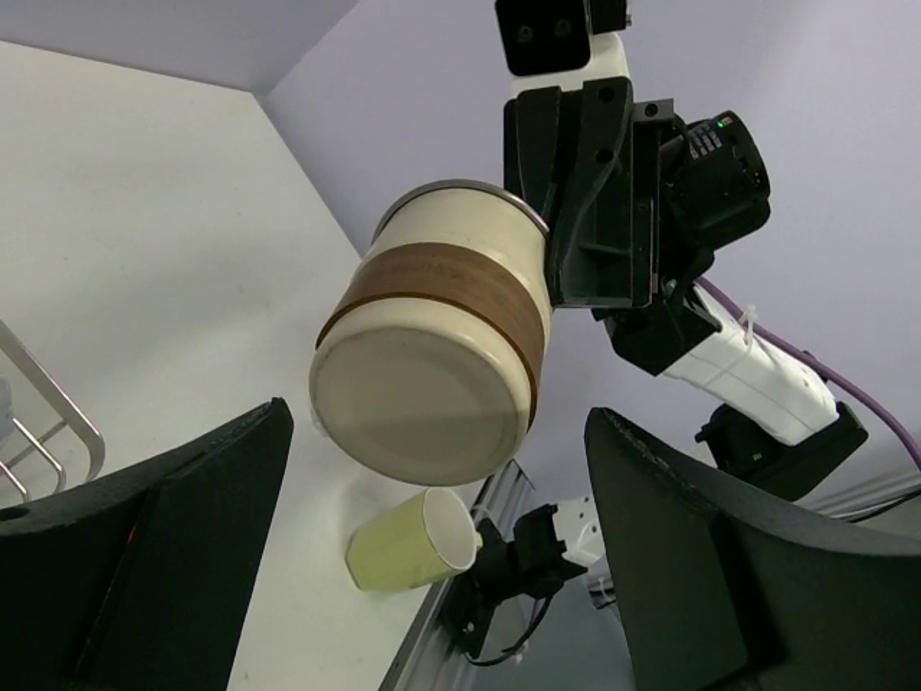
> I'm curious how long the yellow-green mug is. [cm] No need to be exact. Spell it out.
thirteen centimetres
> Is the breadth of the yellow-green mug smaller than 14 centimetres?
yes
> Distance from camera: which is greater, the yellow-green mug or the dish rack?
the yellow-green mug
